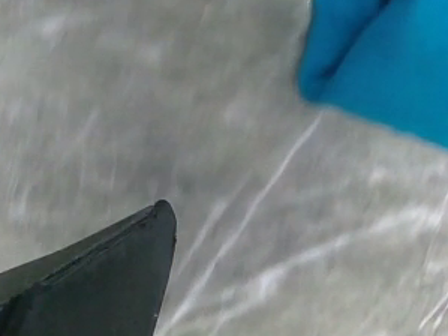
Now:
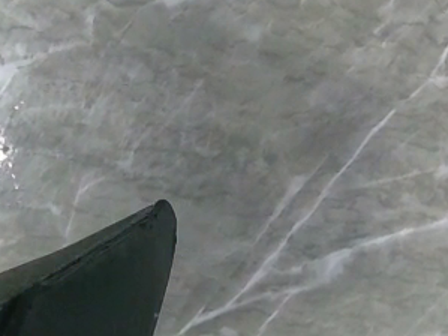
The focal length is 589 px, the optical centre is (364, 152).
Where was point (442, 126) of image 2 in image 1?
[372, 130]
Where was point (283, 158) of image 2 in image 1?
[201, 182]
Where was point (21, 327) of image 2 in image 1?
on the gripper
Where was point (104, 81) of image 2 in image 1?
out of view
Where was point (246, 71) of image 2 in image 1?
[148, 94]
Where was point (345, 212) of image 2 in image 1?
[275, 229]
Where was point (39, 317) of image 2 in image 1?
on the gripper
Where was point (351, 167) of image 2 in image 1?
[277, 182]
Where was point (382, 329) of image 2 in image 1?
out of view
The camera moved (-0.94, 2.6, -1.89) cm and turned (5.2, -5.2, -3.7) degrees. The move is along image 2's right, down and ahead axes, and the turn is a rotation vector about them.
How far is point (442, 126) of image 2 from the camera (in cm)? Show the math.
In image 1: (372, 130)
Lens distortion: small
With the camera's turn undone = (372, 130) rotated by (-5.2, 5.2, 3.7) degrees = (425, 186)
Shift in y = 186 − 126 = 60 px
Pixels from centre = 186 − 152 = 34 px
Depth = (focal length × move down − pixels from centre × move ahead) / shift = (589 × 2.6 − 34 × (-1.89)) / 60 = (1531.4 − (-64.26)) / 60 = 1595.66 / 60 = 26.6 cm
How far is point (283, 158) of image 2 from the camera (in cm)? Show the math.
In image 1: (201, 182)
Lens distortion: small
With the camera's turn undone = (201, 182) rotated by (-5.2, 5.2, 3.7) degrees = (253, 226)
Shift in y = 226 − 158 = 68 px
Pixels from centre = 226 − 152 = 74 px
Depth = (focal length × move down − pixels from centre × move ahead) / shift = (589 × 2.6 − 74 × (-1.89)) / 68 = (1531.4 − (-139.86)) / 68 = 1671.26 / 68 = 24.6 cm
